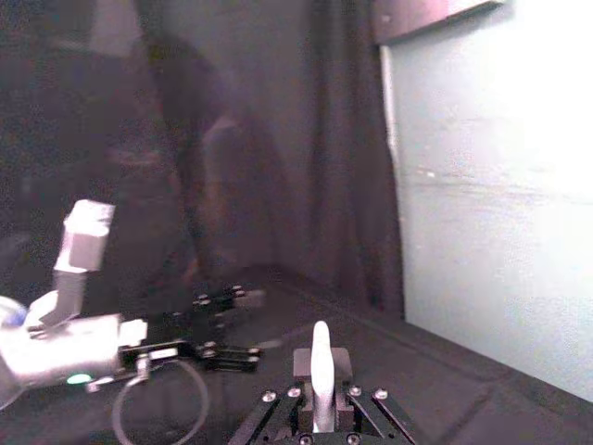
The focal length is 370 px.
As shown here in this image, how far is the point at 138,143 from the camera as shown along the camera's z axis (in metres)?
0.734

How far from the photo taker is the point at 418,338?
0.511 meters

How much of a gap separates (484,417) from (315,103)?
68.7 centimetres

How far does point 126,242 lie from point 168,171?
17.2cm

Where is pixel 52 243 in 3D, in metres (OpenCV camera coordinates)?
(-0.476, 0.039, 0.707)

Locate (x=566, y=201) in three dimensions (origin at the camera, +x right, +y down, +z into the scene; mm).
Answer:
(459, -37, 614)

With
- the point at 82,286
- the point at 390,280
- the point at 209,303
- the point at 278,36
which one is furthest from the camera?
the point at 390,280

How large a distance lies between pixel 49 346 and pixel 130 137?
0.503 metres

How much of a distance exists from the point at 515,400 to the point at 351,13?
0.788 metres

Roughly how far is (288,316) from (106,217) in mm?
407

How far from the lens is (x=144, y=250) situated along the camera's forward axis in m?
0.784

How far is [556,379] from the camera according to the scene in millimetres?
696

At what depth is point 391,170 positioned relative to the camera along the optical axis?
0.873 m

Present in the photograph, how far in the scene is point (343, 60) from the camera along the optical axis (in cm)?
82.8

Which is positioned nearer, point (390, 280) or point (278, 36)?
point (278, 36)

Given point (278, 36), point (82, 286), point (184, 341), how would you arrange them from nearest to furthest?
1. point (82, 286)
2. point (184, 341)
3. point (278, 36)

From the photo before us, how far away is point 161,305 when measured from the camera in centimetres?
74.9

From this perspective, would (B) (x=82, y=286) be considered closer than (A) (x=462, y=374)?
Yes

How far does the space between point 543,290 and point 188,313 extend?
0.646m

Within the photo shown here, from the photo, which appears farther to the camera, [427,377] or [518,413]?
[427,377]

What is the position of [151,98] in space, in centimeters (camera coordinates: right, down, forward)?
(-28.9, -24.9, 72.5)

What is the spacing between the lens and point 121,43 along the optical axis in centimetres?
68.2

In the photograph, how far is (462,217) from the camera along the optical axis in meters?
0.782
